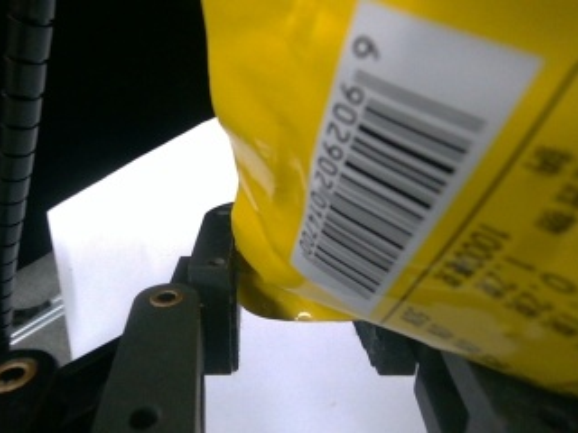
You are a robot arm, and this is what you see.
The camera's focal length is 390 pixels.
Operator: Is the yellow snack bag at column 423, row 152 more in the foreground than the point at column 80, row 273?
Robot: Yes.
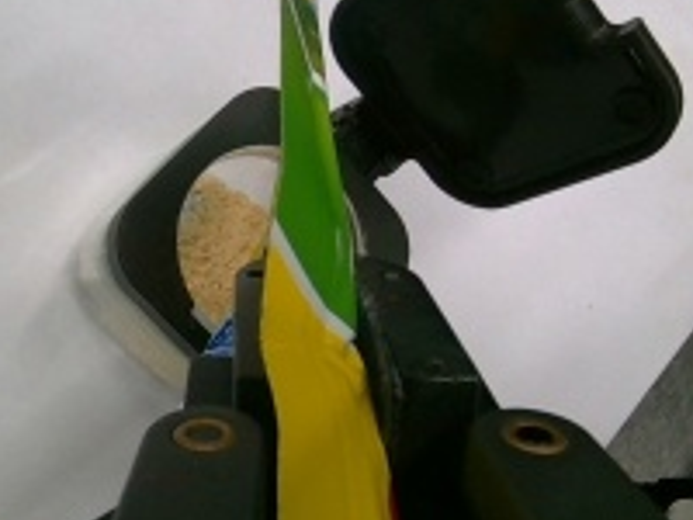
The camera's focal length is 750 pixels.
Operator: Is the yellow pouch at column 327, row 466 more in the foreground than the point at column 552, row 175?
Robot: Yes.
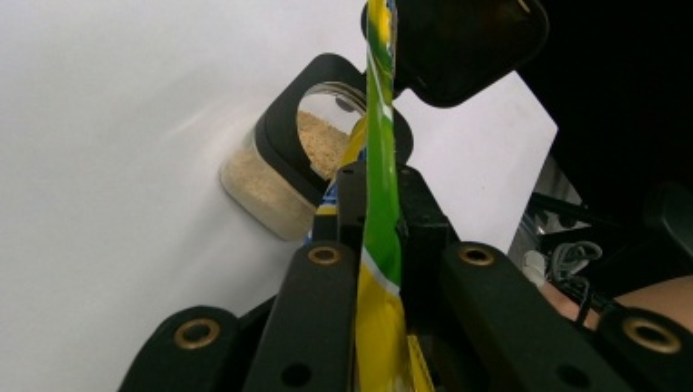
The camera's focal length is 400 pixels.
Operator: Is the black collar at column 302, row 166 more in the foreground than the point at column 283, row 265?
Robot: Yes.
